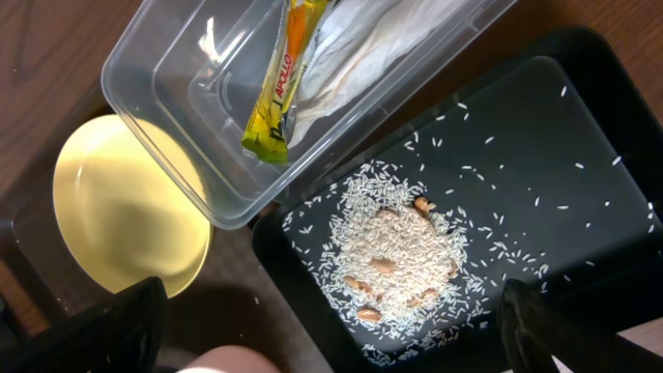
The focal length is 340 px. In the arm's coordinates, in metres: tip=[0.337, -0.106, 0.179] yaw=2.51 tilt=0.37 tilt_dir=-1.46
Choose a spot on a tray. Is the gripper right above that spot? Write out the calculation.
Tray: at (555, 131)
Spot straight below the gripper: (387, 193)
Gap right in the image ≈ 0.116 m
Gap up in the image ≈ 0.050 m
Image right, in the arm's axes = (cos(yaw), sin(yaw)) = (cos(2.51), sin(2.51)) = (-0.807, 0.590)
Image up, in the arm's axes = (-sin(yaw), cos(yaw)) = (-0.590, -0.807)
Move = gap right × image right + gap up × image up = 0.116 × (-0.807, 0.590) + 0.050 × (-0.590, -0.807) = (-0.123, 0.028) m
Target = tip + move = (0.337, -0.106) + (-0.123, 0.028) = (0.214, -0.078) m
Length of the move = √((-0.123)² + 0.028²) = 0.126 m
Lined up (within 0.02 m)? 0.126 ≥ 0.02, so no
